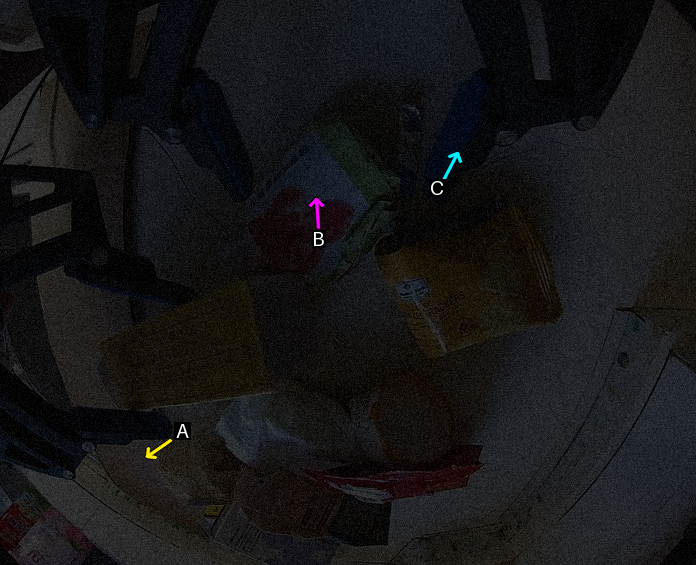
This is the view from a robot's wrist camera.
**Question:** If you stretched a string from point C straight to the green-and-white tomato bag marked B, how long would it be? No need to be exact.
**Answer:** Straight line: 5 cm.

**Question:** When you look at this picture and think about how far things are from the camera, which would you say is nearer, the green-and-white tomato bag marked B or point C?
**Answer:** Should be point C.

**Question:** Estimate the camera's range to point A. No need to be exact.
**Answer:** Roughly 21 cm from the viewpoint.

